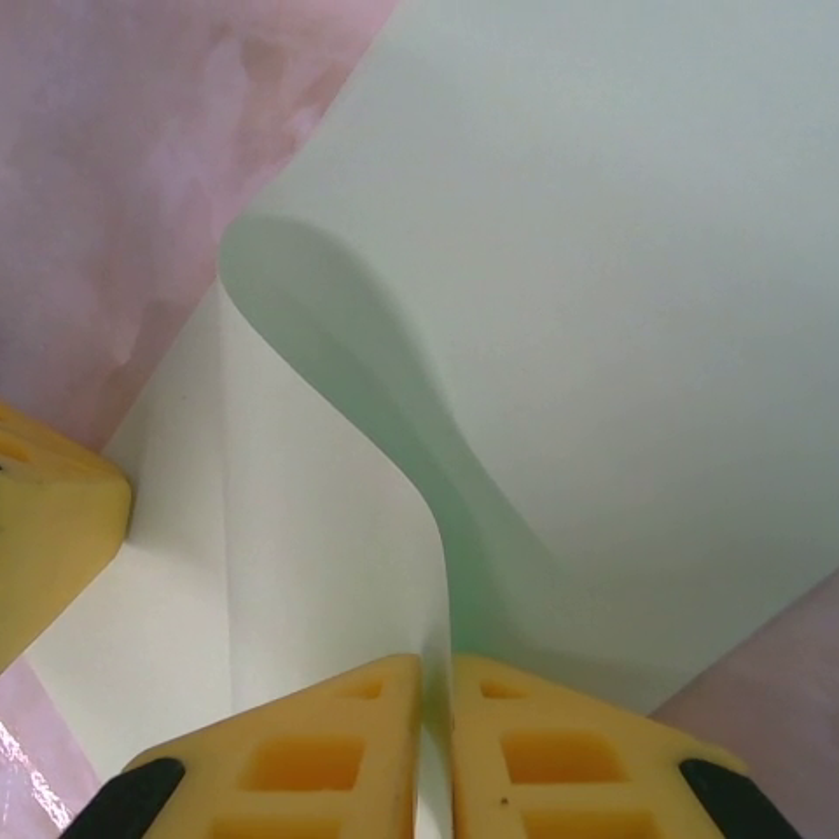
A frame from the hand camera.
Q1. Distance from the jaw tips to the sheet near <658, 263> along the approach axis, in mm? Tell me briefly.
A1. The sheet near <658, 263>: 19 mm.

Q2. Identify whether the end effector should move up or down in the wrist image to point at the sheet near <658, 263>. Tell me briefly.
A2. I'd say up.

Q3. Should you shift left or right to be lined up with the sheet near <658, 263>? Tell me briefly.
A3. Right, no doubt.

